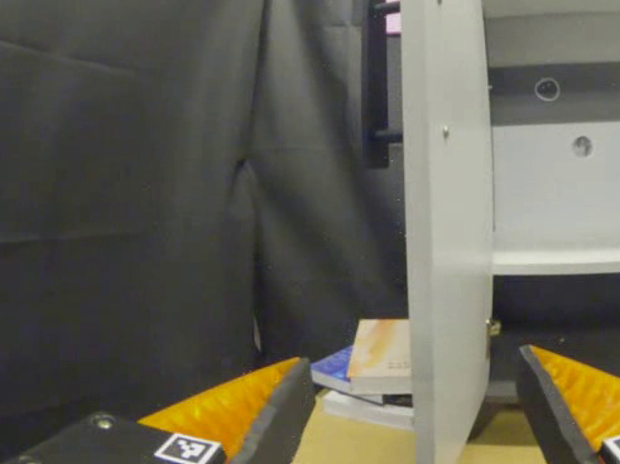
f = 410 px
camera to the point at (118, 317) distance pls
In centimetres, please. approximately 86.5 centimetres
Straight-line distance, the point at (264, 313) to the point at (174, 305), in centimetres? approximately 33.8 centimetres
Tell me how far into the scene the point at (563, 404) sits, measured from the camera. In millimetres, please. approximately 102 millimetres
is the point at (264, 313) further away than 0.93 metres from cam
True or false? true
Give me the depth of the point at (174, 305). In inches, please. approximately 38.5 inches
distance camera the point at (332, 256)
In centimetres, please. approximately 111.6 centimetres
